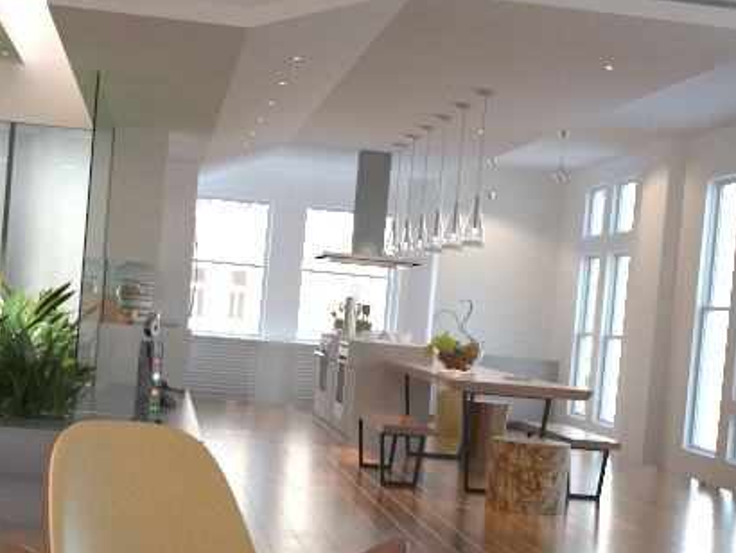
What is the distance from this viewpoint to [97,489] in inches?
148

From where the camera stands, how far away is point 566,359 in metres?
16.3

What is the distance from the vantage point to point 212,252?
56.4 ft

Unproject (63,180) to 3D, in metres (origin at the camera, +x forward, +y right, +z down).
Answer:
(12.48, -2.35, -0.73)

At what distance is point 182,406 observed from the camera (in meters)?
9.96

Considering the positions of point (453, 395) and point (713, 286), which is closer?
point (713, 286)

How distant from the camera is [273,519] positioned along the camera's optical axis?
779 cm

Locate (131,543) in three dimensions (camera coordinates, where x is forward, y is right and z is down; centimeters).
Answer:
(374, -56, 63)

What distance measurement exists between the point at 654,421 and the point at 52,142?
209 inches

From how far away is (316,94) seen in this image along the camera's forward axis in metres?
10.9

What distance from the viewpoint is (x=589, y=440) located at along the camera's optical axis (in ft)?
32.2

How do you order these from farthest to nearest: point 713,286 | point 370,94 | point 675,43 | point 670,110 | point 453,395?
point 453,395 > point 713,286 > point 670,110 > point 370,94 > point 675,43

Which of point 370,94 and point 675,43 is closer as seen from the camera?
point 675,43

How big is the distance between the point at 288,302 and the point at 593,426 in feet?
12.6

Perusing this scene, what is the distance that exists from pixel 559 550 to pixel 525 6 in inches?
101

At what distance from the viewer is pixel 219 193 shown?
17062 millimetres

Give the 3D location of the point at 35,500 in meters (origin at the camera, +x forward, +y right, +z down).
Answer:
(6.94, -1.45, 0.97)

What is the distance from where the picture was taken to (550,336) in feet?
55.6

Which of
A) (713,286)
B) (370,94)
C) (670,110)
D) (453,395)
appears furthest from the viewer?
(453,395)

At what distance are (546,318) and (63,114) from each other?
644cm

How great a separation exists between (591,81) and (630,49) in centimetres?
117

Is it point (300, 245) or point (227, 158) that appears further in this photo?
point (300, 245)

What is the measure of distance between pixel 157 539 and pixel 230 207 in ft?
44.4
